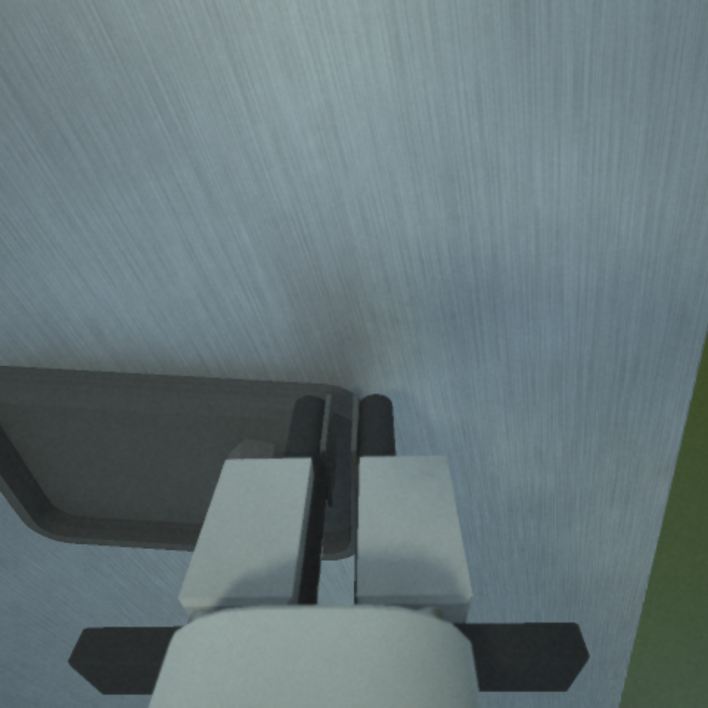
point (427, 440) along-axis offset from the gripper tips: 20mm
viewer distance to the tray @ (133, 453): 170mm
end effector lateral offset to the tray @ (133, 453): Left 86mm
point (621, 509) side relative to gripper (left/right): Right
